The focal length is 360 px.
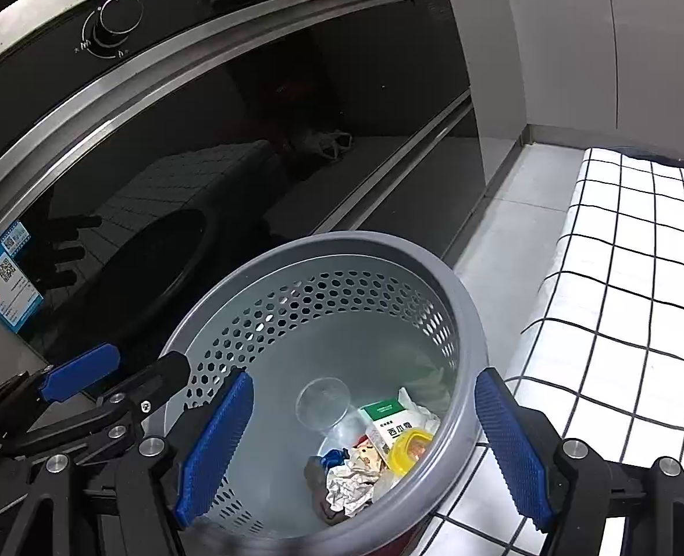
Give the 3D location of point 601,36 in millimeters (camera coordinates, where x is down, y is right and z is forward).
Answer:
(-772, 789, 700)

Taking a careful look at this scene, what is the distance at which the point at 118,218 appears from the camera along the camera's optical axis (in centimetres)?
27.7

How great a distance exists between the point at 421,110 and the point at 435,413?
50.6 cm

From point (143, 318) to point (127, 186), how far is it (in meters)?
0.132

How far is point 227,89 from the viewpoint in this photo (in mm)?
321

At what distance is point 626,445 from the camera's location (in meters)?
0.132

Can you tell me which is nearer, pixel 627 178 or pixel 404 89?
pixel 627 178

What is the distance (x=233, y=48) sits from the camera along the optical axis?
30.8 cm

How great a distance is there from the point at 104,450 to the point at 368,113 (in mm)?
513

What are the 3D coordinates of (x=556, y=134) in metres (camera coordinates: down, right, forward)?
(-0.543, 0.783, 1.072)

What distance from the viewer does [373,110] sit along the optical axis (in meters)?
0.495

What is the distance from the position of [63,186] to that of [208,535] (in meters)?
0.282

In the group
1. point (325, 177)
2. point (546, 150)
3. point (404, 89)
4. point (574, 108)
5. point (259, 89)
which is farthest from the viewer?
point (546, 150)

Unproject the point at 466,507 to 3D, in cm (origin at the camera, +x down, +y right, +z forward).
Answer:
(11.8, 6.2, 14.8)

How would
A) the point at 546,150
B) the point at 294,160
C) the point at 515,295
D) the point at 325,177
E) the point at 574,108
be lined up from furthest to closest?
the point at 546,150 → the point at 574,108 → the point at 515,295 → the point at 325,177 → the point at 294,160

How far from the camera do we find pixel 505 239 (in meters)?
0.875

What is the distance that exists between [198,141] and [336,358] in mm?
277

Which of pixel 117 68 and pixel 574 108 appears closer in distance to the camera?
pixel 117 68

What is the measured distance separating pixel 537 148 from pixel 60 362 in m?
1.429

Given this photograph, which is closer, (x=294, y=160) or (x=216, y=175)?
(x=216, y=175)

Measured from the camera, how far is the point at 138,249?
0.301m

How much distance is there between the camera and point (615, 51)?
700 mm

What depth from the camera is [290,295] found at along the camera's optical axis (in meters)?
0.355
